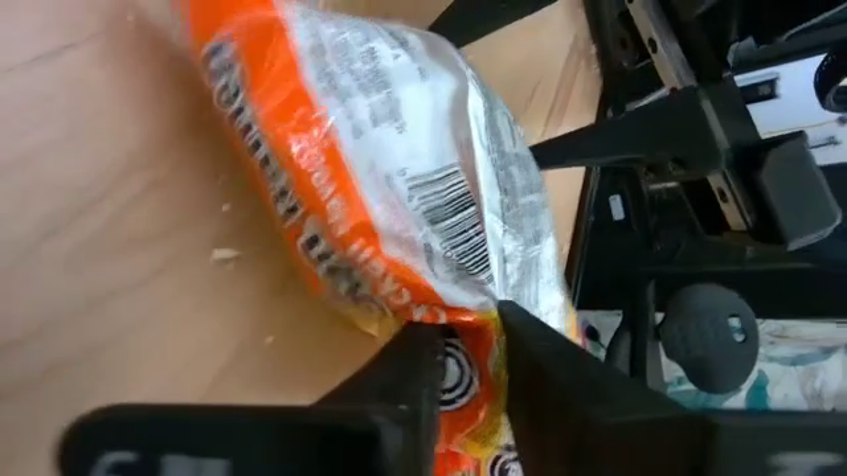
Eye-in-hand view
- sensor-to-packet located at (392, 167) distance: 10 cm
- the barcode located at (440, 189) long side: 3 cm
